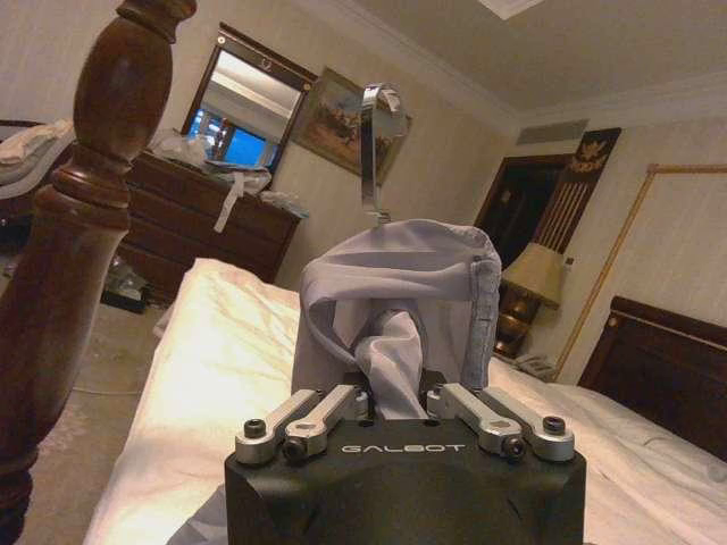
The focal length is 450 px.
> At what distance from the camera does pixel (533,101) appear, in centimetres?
Looks like 364 centimetres.
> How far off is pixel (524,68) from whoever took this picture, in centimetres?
321 centimetres.
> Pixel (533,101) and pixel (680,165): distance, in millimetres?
Somewhere around 1483 millimetres.
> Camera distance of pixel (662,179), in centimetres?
That's 254 centimetres.
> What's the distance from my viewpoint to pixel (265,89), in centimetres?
Close to 326 centimetres.
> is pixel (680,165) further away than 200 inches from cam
no
